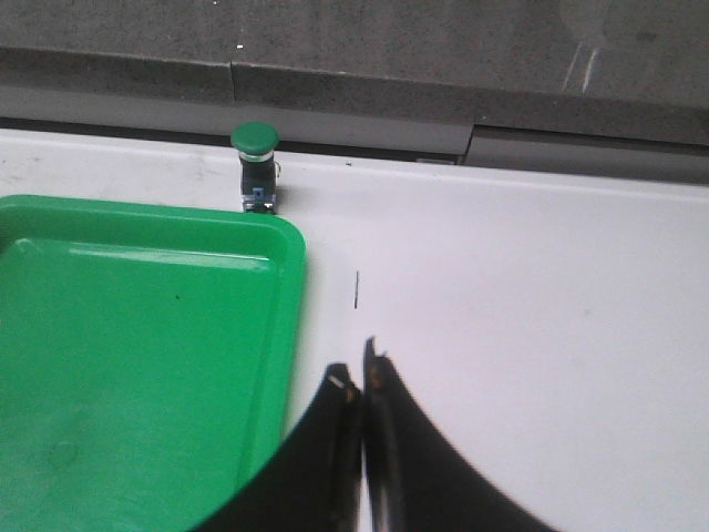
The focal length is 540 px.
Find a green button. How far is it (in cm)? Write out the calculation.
Location: (255, 137)
Edge pixels: (230, 138), (278, 138)
Apparent size = 278 - 230 = 48 px
Actual size ≈ 3.8 cm
Depth = focal length * actual size / apparent size = 540 * 3.8 / 48 = 42.8 cm
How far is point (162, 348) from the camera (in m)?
0.391
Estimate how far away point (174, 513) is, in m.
0.323
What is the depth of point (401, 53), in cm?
51.1
